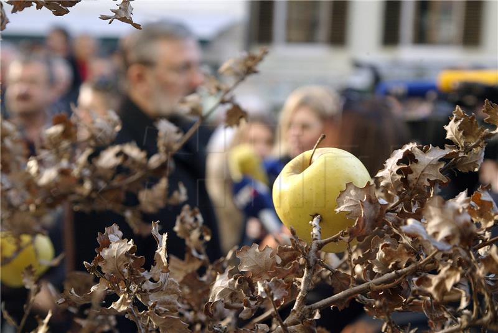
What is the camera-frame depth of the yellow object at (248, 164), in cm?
442.2
